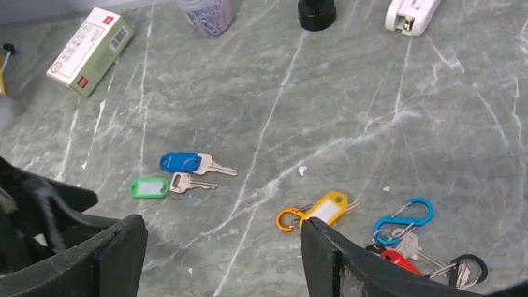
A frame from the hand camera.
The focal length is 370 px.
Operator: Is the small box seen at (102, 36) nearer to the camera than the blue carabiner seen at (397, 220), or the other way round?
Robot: That would be the blue carabiner.
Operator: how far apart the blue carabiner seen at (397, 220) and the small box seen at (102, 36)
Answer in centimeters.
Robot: Roughly 40 cm in a straight line.
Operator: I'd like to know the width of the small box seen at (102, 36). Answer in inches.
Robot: Looks like 2 in.
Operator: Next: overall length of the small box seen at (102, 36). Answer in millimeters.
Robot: I make the small box seen at (102, 36) about 111 mm.
